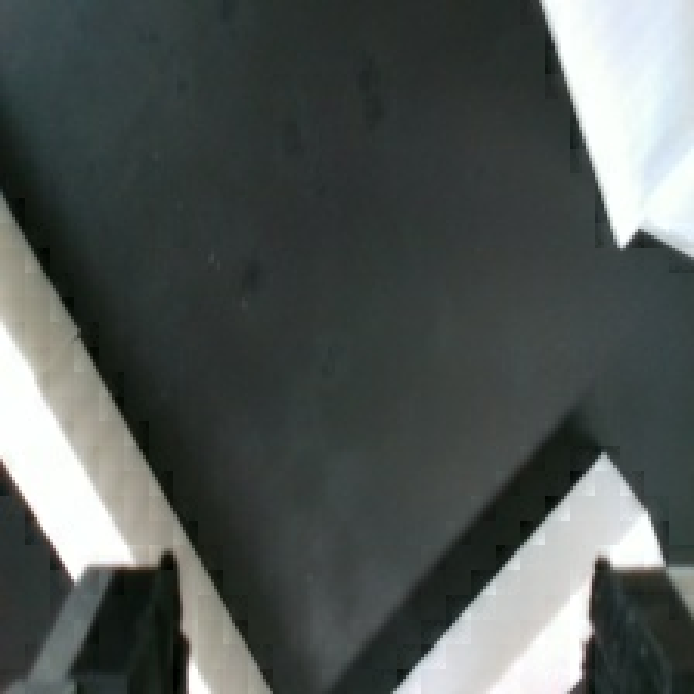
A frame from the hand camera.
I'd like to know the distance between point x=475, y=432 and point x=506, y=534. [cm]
About 3.1 cm.
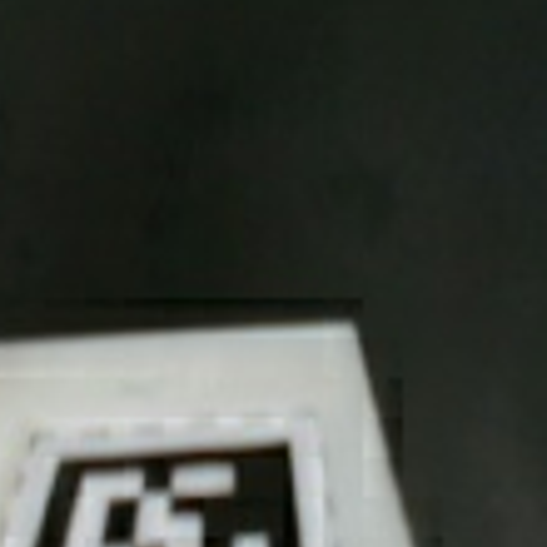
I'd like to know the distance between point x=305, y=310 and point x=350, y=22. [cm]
About 2.8 cm.
